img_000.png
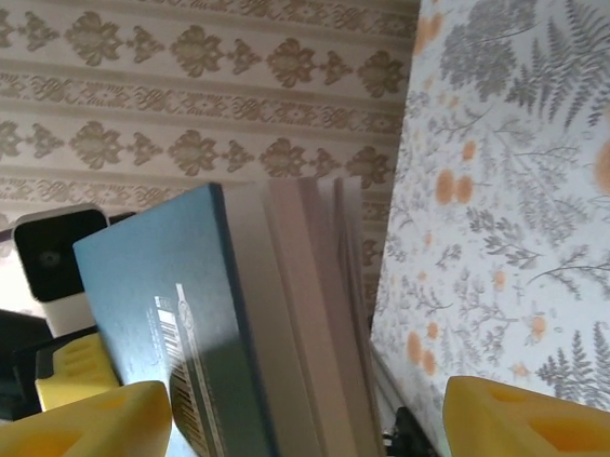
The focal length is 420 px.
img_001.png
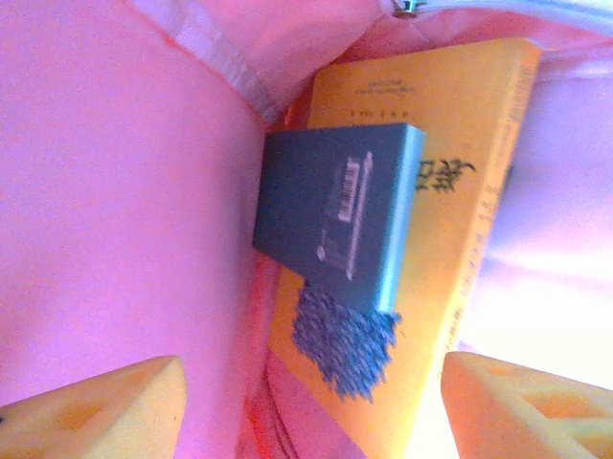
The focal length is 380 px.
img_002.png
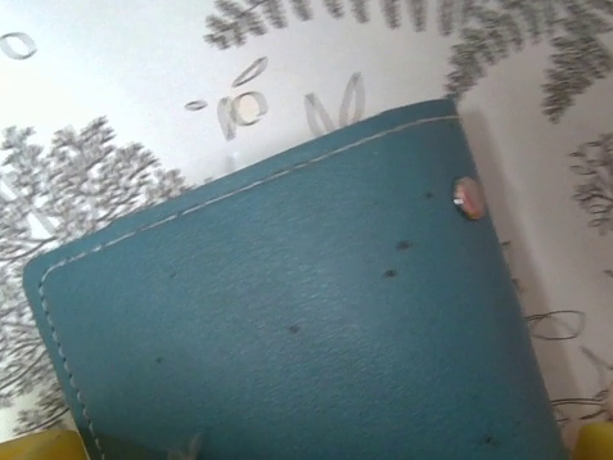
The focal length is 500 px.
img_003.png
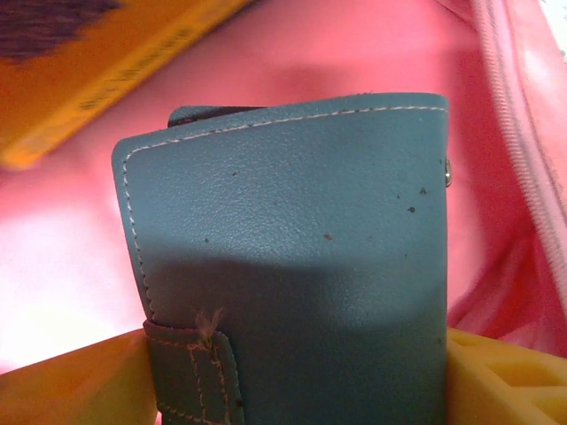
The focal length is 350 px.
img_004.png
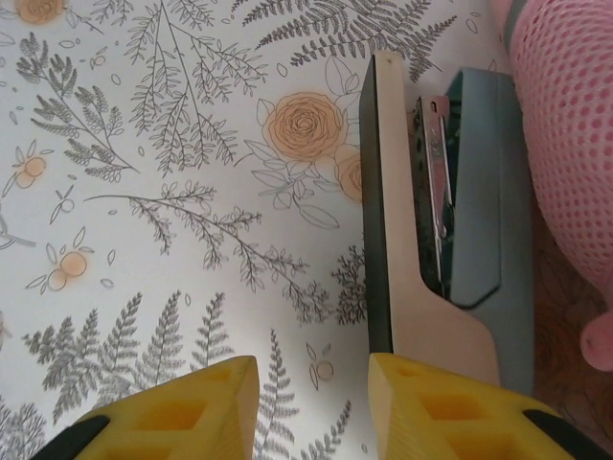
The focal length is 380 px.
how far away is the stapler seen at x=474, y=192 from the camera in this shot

14.1 centimetres

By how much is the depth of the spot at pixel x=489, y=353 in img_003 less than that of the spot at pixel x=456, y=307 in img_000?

36.1 centimetres

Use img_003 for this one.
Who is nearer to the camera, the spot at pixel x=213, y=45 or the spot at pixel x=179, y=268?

The spot at pixel x=179, y=268

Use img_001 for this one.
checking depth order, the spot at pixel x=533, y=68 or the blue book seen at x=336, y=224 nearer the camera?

The spot at pixel x=533, y=68

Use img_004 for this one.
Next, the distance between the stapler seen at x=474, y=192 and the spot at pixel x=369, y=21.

12.3 centimetres

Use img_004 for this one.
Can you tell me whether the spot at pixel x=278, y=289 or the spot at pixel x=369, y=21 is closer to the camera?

The spot at pixel x=278, y=289

